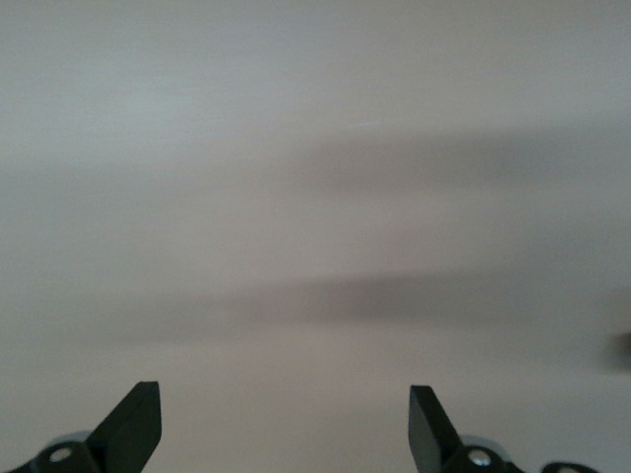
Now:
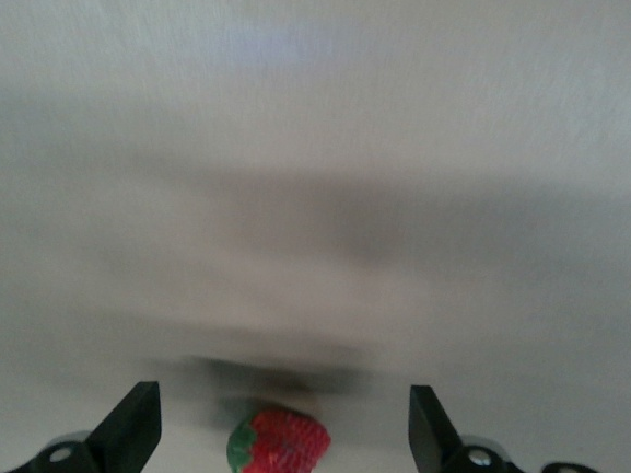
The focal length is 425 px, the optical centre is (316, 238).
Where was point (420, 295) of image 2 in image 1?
[547, 412]
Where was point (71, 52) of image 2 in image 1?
[348, 336]
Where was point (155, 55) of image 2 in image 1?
[390, 329]
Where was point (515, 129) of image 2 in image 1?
[582, 325]
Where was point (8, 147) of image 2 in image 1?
[318, 383]
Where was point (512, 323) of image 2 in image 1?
[603, 417]
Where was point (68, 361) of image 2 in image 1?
out of view
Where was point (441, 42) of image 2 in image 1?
[534, 295]
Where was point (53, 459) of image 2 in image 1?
on the gripper
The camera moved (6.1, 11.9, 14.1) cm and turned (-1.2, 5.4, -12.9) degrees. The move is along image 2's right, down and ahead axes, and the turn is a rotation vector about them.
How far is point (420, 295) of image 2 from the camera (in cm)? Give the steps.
In image 1: (547, 412)
Lens distortion: small
With the camera's turn undone = (547, 412) rotated by (1.2, -5.4, 12.9) degrees = (455, 435)
Shift in y = 435 − 295 = 140 px
Pixels from centre = 435 − 238 = 197 px
Depth = (focal length × move down − pixels from centre × move ahead) / shift = (425 × 11.9 − 197 × 14.1) / 140 = (5057.5 − 2777.7) / 140 = 2279.8 / 140 = 16.3 cm
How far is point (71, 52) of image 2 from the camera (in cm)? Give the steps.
In image 1: (348, 336)
Lens distortion: small
With the camera's turn undone = (348, 336) rotated by (1.2, -5.4, 12.9) degrees = (287, 327)
Shift in y = 327 − 52 = 275 px
Pixels from centre = 327 − 238 = 89 px
Depth = (focal length × move down − pixels from centre × move ahead) / shift = (425 × 11.9 − 89 × 14.1) / 275 = (5057.5 − 1254.9) / 275 = 3802.6 / 275 = 13.8 cm
